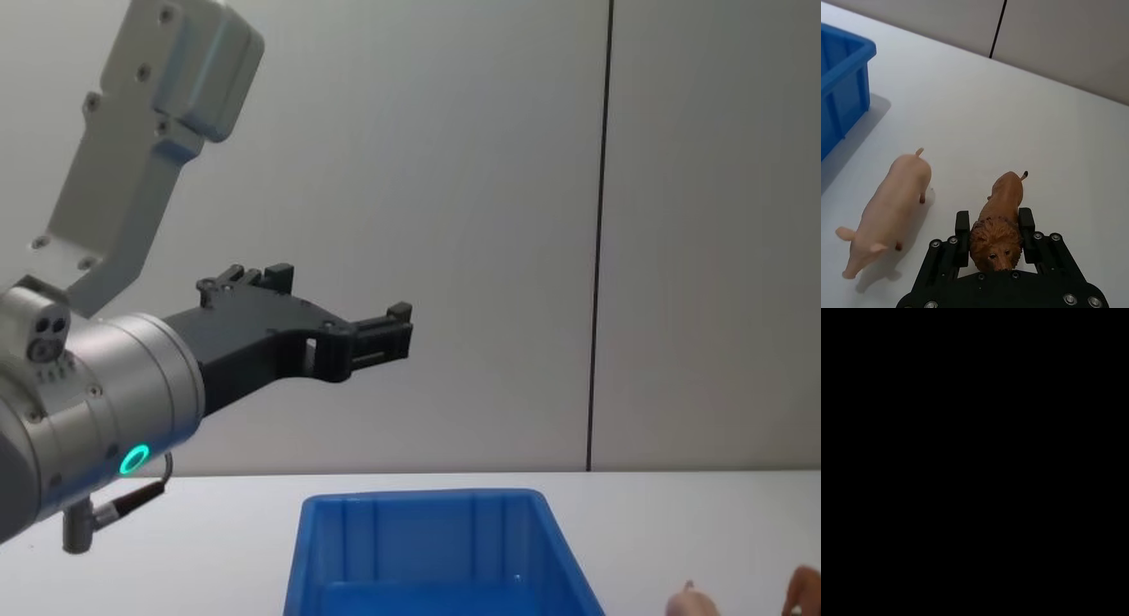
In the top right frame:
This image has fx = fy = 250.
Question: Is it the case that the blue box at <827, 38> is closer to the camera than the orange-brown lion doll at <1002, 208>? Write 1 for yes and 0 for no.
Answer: 0

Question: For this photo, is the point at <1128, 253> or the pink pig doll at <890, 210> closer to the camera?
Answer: The pink pig doll at <890, 210>.

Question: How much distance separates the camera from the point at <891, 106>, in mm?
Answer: 303 millimeters.

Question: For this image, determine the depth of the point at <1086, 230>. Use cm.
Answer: 23.7 centimeters.

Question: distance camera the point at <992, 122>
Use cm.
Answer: 32.1 centimeters.

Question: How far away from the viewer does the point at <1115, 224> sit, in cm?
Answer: 24.9 centimeters.

